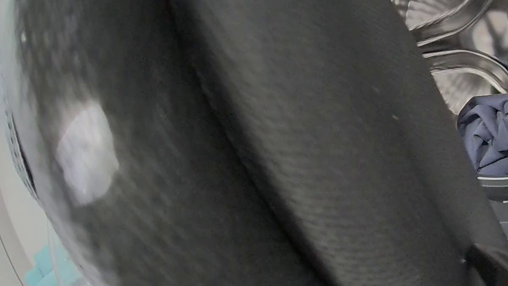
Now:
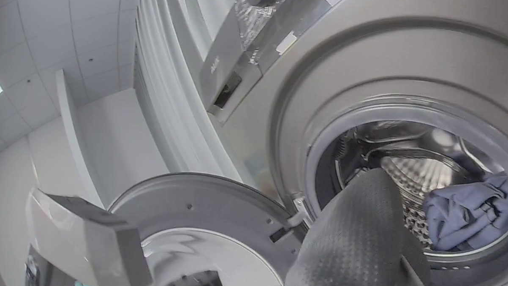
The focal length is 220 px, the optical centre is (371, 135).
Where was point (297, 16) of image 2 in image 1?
out of view
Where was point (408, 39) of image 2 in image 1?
out of view
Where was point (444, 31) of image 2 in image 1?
out of view
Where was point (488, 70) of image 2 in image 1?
out of view
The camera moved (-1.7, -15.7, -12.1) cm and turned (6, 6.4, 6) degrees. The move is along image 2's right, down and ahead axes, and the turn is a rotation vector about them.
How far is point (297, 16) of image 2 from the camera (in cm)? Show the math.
Same point in image 1: out of view, so can't triangulate
Estimated depth ≈ 20.3 cm
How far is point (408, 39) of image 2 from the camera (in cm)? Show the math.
Same point in image 1: out of view, so can't triangulate
Estimated depth ≈ 17.6 cm
